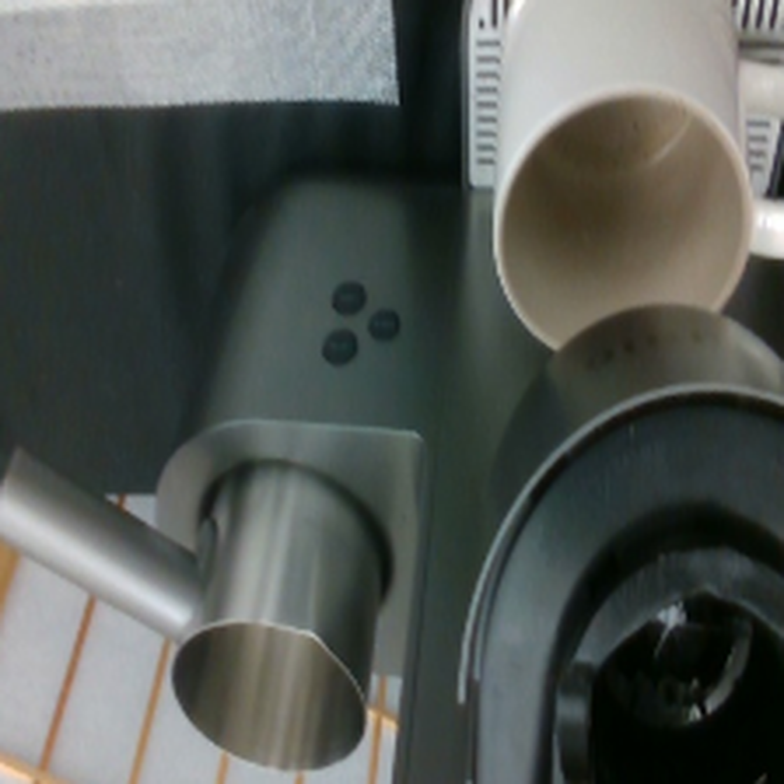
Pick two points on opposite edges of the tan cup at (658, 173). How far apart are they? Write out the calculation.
Real span ≈ 8.8 cm
Edge pixels: (498, 173), (747, 173)
Span in the image = 747 − 498 = 249 px
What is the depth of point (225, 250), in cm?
51.2
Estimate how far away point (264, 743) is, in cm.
42.6
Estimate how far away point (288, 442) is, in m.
0.383
